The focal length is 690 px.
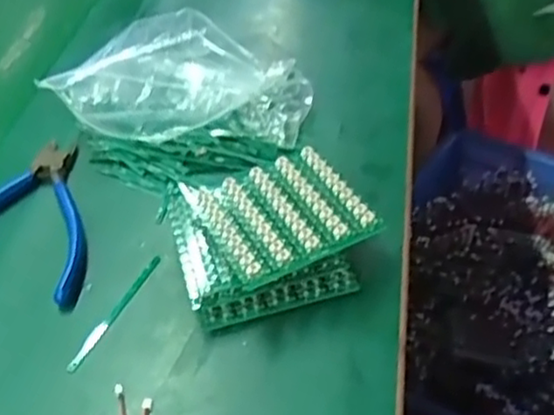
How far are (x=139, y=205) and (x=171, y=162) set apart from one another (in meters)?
0.038

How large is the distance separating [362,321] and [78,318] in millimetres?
162

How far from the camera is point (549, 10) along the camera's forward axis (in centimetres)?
108.9

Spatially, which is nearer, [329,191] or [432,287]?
[329,191]

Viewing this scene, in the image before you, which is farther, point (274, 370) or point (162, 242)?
point (162, 242)

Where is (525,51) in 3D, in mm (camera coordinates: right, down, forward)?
(398, -249, 1106)

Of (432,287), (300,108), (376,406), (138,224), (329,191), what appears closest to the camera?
(376,406)

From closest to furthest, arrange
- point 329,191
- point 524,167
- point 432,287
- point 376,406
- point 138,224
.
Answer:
1. point 376,406
2. point 329,191
3. point 138,224
4. point 432,287
5. point 524,167

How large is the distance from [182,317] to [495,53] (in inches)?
34.68

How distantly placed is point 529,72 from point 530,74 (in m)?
0.013

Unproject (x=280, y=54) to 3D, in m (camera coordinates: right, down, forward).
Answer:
(0.002, -0.114, 0.517)

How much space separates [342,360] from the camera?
36.5 centimetres

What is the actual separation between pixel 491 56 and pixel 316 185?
2.676 feet

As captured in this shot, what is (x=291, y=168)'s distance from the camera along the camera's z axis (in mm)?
417

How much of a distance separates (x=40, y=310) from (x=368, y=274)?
7.55 inches

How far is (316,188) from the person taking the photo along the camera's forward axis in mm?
405

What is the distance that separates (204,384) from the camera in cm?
35.6

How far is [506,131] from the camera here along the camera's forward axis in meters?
1.391

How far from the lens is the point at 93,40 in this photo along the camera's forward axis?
2.316ft

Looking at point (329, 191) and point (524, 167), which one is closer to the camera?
point (329, 191)

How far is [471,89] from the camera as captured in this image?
4.078ft

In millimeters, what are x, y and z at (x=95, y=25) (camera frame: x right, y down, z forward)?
(-190, -191, 728)

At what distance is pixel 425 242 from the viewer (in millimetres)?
884
